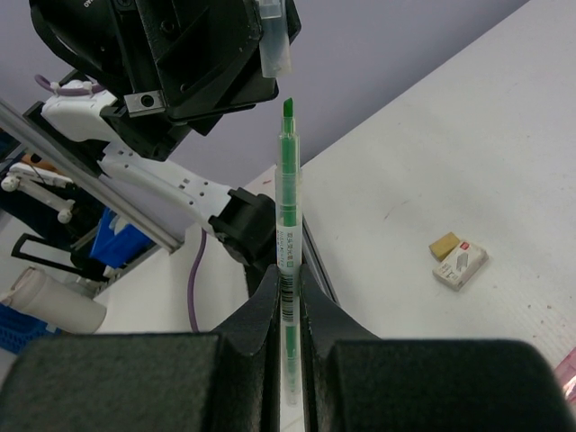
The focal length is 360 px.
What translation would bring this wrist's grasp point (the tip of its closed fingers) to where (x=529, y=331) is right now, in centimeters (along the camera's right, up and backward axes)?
(21.8, -8.4, -17.3)

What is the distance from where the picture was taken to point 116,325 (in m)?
0.755

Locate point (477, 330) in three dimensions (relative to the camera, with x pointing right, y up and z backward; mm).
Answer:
(181, -108, -349)

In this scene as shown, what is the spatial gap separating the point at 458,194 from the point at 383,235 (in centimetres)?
11.1

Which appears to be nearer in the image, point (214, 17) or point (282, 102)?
point (214, 17)

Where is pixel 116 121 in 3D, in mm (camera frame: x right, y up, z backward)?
(-154, 87, -302)

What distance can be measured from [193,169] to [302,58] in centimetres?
31.3

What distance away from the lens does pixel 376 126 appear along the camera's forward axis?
0.671m

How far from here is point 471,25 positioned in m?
0.695

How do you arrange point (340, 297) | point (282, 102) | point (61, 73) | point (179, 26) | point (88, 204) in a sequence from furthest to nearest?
point (88, 204) → point (282, 102) → point (61, 73) → point (340, 297) → point (179, 26)

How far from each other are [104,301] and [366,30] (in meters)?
0.839

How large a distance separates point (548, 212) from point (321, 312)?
396mm

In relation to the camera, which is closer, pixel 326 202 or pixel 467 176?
pixel 467 176

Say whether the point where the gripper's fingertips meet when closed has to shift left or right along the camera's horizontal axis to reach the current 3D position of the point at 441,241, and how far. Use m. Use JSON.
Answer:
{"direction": "right", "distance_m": 0.176}

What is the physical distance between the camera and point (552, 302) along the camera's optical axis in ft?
1.071

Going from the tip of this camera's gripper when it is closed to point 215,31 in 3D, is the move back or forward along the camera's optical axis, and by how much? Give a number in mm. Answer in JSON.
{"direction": "back", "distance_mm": 19}

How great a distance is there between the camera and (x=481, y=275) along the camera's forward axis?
0.380m

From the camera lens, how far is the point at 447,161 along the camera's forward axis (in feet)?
1.680

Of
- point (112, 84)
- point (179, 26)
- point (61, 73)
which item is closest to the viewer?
point (179, 26)

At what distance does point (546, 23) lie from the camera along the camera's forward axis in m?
0.574

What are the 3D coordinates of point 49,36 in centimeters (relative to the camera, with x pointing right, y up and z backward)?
(-16.1, 12.1, -22.9)

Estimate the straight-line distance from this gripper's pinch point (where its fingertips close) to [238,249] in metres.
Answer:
0.324

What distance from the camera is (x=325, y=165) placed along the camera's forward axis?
2.258 feet

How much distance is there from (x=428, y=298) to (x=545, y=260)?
121 mm

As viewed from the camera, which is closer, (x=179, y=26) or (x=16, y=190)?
(x=179, y=26)

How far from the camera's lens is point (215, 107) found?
16.8 cm

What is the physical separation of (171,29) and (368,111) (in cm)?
64.8
